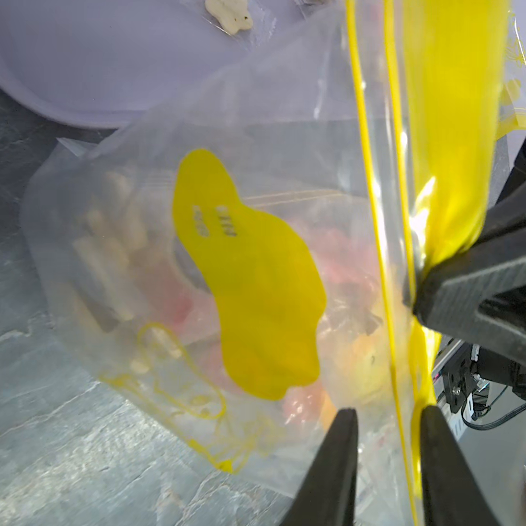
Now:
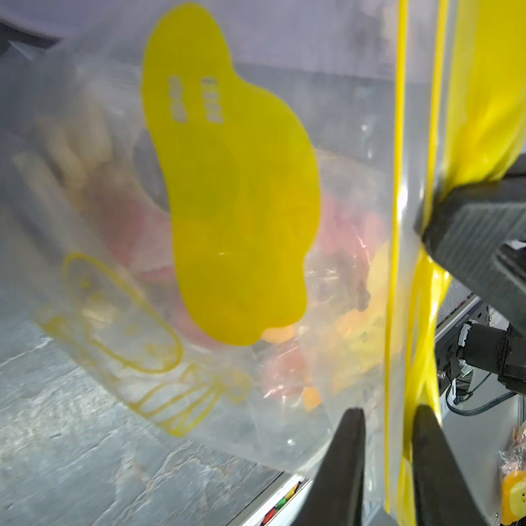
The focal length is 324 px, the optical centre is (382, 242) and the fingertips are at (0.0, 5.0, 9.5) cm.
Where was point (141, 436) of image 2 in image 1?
[176, 466]
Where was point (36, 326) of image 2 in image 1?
[86, 372]
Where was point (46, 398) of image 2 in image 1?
[96, 435]
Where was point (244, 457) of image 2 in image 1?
[269, 483]
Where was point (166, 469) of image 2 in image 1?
[200, 496]
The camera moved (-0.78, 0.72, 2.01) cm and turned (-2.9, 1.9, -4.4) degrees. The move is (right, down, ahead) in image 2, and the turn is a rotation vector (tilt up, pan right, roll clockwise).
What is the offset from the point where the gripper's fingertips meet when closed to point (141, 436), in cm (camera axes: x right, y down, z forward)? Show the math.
Match in image 1: (176, 466)
Lens distortion: small
With the camera's turn undone = (176, 466) rotated by (2.9, -1.9, 4.4) degrees = (152, 431)
Disparity in x = 152 - 141 = 11 px
Pixels from centre = 152 - 382 = -230 px
Depth = (focal length * move right - pixels from centre * move ahead) / disparity = (324 * (-0.78) - (-230) * 2.01) / 11 = (-252.72 - (-462.3)) / 11 = 209.58 / 11 = 19.1 cm
Right of the camera: about -14.3 cm
Down from the camera: about 10.8 cm
From the fingertips = (right, down, depth) - fingertips = (-14.3, 10.8, 19.1) - (0.0, 5.0, 9.5) = (-14.3, 5.8, 9.6) cm
Between the fingers? no
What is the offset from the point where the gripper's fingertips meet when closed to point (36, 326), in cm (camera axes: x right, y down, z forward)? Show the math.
Match in image 1: (86, 372)
Lens distortion: small
With the camera's turn undone = (86, 372) rotated by (2.9, -1.9, 4.4) degrees = (62, 334)
Disparity in x = 62 - 36 = 26 px
Pixels from centre = 62 - 382 = -320 px
Depth = (focal length * move right - pixels from centre * move ahead) / disparity = (324 * (-0.78) - (-320) * 2.01) / 26 = (-252.72 - (-643.2)) / 26 = 390.48 / 26 = 15.0 cm
Right of the camera: about -16.1 cm
Down from the camera: about 3.6 cm
From the fingertips = (right, down, depth) - fingertips = (-16.1, 3.6, 15.0) - (0.0, 5.0, 9.5) = (-16.1, -1.4, 5.5) cm
Between the fingers? no
